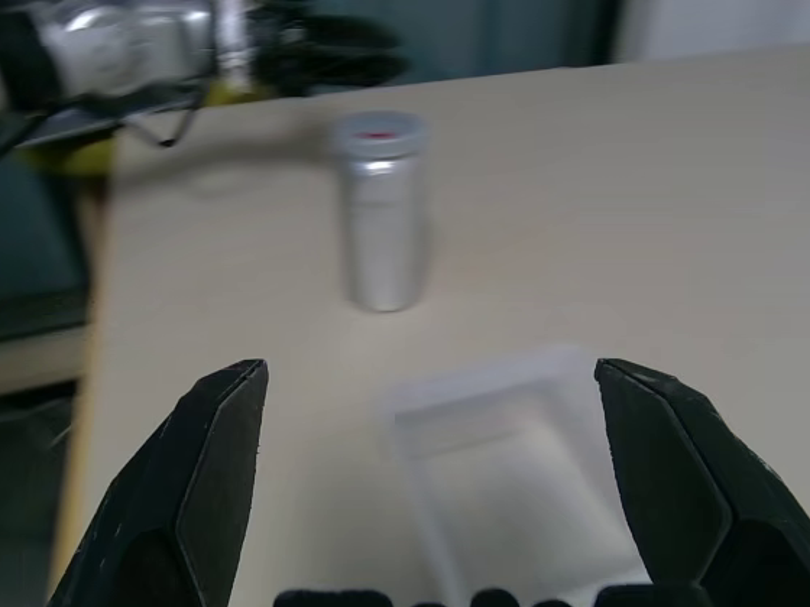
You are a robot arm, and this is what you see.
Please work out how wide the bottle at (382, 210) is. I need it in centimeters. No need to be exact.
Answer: 5 cm
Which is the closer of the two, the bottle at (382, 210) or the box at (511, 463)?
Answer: the box
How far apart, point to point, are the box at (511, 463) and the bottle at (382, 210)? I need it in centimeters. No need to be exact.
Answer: 16 cm
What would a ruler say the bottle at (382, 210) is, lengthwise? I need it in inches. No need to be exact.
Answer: 5 in
